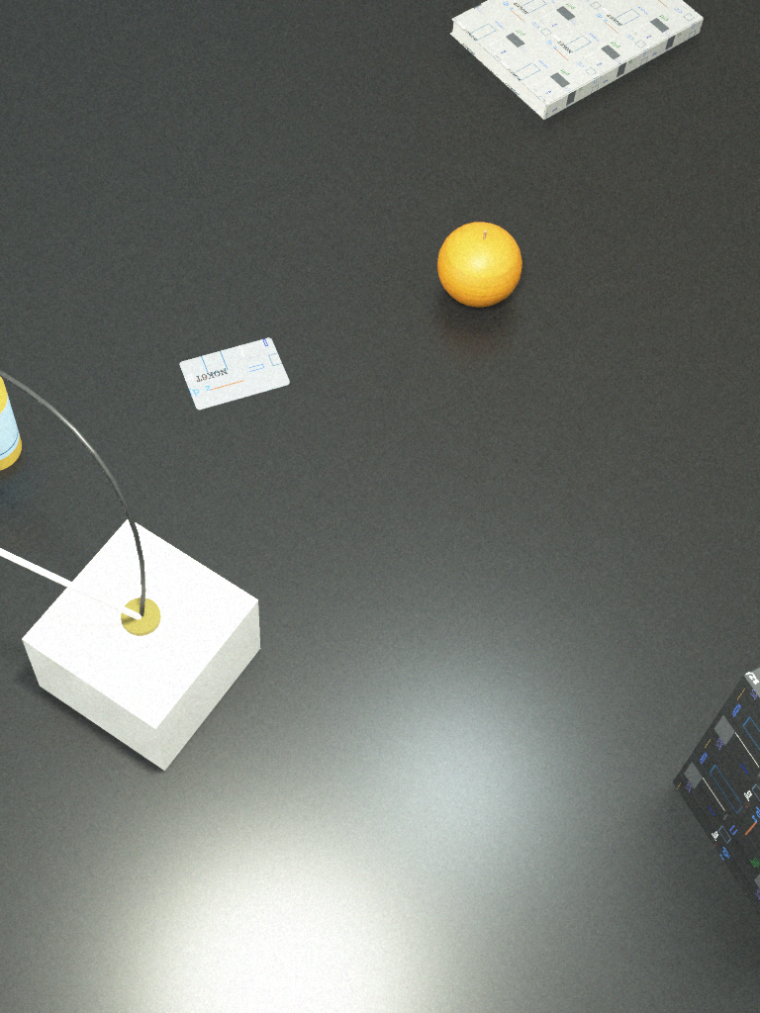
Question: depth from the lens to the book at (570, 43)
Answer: Its depth is about 4.9 feet.

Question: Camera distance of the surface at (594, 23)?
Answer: Somewhere near 5.0 feet.

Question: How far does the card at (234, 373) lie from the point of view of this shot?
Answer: 4.2 feet or so.

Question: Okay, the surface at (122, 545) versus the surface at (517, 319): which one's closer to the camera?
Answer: Should be the surface at (122, 545).

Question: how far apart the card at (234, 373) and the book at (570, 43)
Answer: About 1.7 feet.

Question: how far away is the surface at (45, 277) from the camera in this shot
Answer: I'd estimate 4.4 feet.

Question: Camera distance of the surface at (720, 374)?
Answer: Roughly 4.3 feet.

